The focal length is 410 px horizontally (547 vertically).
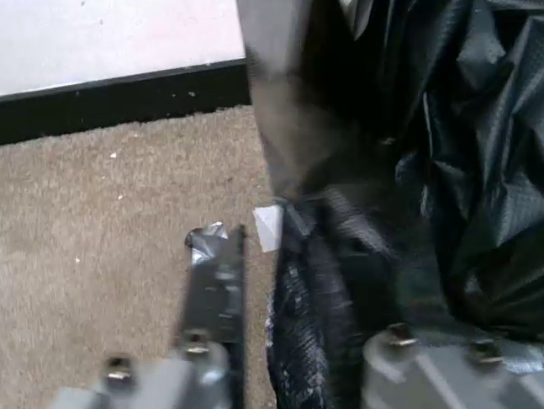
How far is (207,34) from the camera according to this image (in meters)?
0.482

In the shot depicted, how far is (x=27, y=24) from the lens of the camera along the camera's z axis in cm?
42.7

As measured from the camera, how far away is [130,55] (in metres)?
0.481

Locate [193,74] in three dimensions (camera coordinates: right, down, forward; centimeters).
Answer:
(-9.8, -12.1, 51.0)

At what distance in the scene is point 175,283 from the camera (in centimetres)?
38.9

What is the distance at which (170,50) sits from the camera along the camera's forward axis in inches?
19.12

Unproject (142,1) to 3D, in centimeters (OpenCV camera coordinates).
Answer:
(-14.0, -16.4, 43.8)

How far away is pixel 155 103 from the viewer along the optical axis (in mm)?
525

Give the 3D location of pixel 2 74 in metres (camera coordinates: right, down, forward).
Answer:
(-0.315, -0.114, 0.460)

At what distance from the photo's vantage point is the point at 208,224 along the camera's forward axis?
1.408ft

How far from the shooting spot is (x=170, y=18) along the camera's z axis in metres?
0.459

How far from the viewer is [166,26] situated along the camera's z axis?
0.464 m
